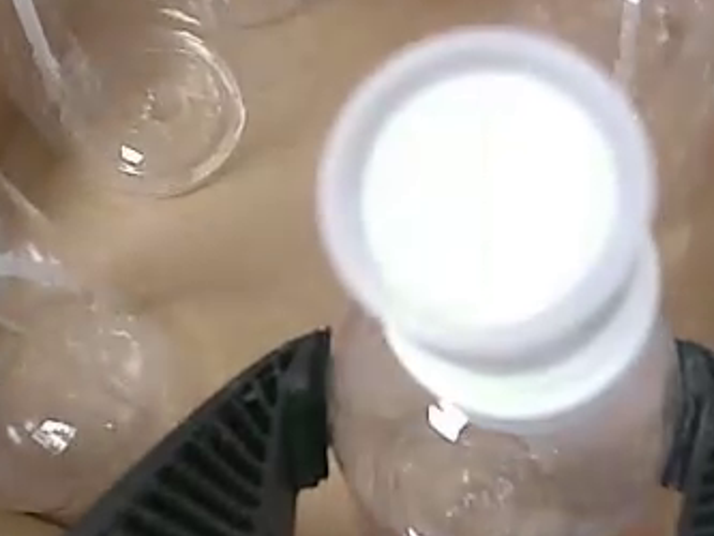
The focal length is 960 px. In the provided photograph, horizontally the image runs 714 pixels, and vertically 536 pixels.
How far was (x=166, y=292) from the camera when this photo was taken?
0.20 m

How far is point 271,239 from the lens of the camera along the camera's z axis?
198mm

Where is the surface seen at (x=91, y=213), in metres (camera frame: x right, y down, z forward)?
(-0.053, -0.011, 0.203)

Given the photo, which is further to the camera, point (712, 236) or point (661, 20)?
point (712, 236)

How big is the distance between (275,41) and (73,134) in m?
0.05

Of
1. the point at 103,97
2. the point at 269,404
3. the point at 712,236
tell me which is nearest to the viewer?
the point at 269,404

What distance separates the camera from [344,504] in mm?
182

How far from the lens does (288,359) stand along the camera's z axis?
12.3 centimetres

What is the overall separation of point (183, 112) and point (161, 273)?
0.114 feet

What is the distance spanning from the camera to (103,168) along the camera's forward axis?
0.670 ft

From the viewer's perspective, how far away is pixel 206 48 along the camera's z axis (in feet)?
0.69

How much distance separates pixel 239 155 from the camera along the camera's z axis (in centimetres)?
20.4

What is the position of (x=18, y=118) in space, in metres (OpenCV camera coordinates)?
(-0.070, -0.031, 0.211)

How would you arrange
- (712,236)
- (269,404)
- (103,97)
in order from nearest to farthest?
(269,404) < (712,236) < (103,97)

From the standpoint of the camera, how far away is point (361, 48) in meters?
0.21

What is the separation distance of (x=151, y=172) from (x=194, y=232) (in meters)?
0.02

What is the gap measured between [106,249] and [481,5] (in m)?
0.10

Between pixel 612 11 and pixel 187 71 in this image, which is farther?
pixel 187 71

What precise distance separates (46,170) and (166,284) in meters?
0.04

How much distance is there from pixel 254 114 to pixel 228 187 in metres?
0.02

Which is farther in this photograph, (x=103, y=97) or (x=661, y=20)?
(x=103, y=97)

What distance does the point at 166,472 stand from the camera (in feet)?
0.34

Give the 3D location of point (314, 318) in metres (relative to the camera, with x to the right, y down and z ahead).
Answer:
(-0.008, 0.010, 0.193)
